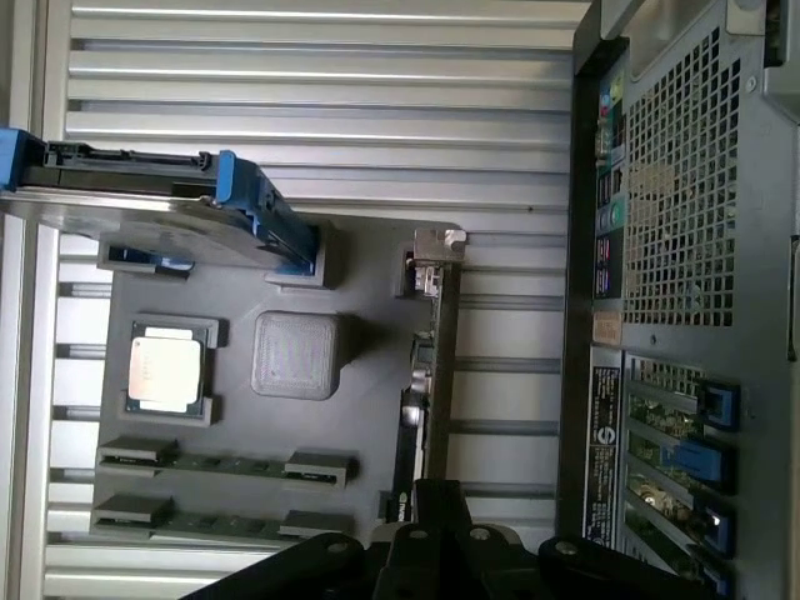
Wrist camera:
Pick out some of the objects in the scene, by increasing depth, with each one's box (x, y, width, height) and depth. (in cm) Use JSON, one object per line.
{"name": "gray rounded square block", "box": [251, 311, 95, 89], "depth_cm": 16.3}
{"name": "gray plastic tray", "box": [94, 218, 337, 320], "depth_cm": 30.0}

